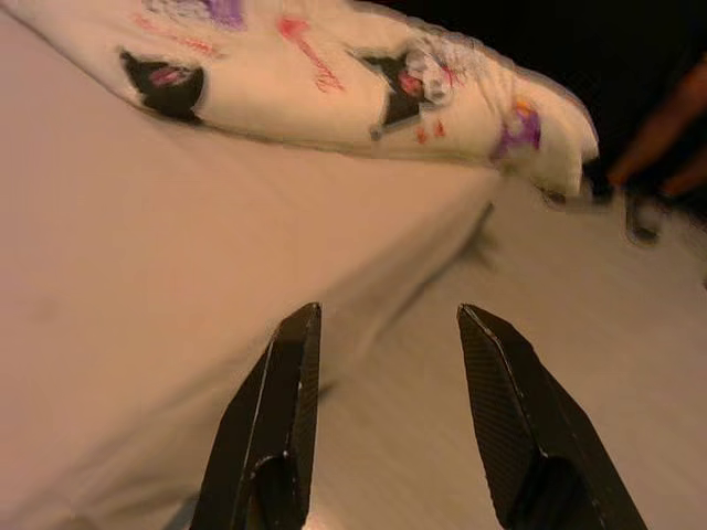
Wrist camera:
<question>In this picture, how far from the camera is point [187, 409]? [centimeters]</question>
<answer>42.1 centimeters, roughly.</answer>
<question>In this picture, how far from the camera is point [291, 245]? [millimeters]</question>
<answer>Estimated at 582 millimeters.</answer>
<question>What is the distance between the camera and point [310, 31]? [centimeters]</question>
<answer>I'd estimate 88.1 centimeters.</answer>
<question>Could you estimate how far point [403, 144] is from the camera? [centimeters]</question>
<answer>79.2 centimeters.</answer>
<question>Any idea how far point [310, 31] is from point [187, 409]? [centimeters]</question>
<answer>I get 75.3 centimeters.</answer>
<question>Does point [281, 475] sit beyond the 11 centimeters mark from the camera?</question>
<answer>no</answer>
